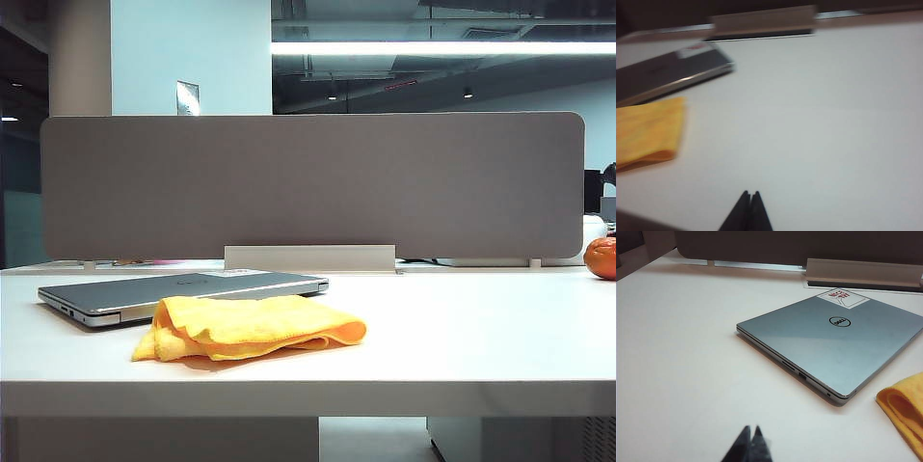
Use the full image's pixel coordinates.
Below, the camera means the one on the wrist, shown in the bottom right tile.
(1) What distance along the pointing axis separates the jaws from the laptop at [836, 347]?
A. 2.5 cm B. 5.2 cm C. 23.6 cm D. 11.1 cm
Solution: C
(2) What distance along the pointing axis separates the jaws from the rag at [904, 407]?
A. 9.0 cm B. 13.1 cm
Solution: B
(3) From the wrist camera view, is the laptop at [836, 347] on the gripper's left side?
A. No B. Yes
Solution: A
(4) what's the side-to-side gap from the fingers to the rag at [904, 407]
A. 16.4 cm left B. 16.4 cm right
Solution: B
